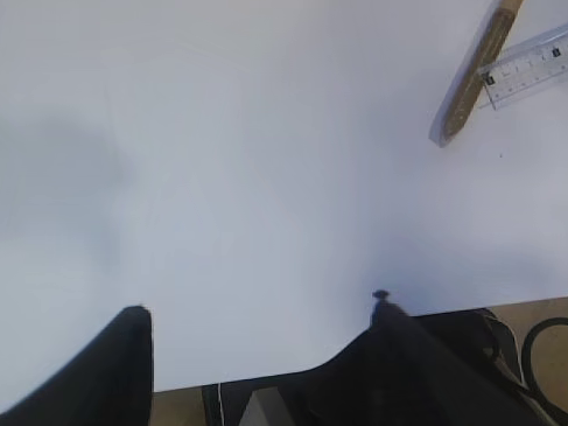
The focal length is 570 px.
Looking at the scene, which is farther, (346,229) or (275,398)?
(275,398)

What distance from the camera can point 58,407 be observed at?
7.9 centimetres

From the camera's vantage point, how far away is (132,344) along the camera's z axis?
100 millimetres

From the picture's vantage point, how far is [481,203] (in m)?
0.39

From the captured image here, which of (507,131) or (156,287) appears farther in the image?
(507,131)

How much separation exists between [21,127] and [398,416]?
12.27 inches

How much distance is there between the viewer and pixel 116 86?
0.35m

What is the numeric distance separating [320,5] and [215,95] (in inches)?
3.60

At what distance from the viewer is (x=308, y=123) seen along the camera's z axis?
0.37m

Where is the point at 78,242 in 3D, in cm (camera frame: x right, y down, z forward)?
(-12.6, 1.8, 34.6)

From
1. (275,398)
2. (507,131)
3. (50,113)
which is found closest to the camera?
(50,113)

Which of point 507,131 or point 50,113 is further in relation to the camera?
point 507,131

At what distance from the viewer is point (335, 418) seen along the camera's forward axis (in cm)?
81.9

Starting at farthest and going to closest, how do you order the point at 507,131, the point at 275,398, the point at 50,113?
the point at 275,398 → the point at 507,131 → the point at 50,113

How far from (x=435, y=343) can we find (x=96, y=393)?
0.06 metres

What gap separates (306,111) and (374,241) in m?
0.10

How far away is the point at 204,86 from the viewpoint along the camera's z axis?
1.182 feet

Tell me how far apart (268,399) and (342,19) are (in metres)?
0.76

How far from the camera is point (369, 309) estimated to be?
1.231 feet

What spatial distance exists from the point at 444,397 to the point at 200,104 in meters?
0.30

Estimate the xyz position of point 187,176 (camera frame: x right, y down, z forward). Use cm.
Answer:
(-6.1, -2.3, 35.7)

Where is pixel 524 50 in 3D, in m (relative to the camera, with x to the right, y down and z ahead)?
(0.161, -0.109, 0.397)

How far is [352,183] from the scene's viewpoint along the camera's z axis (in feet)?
1.23
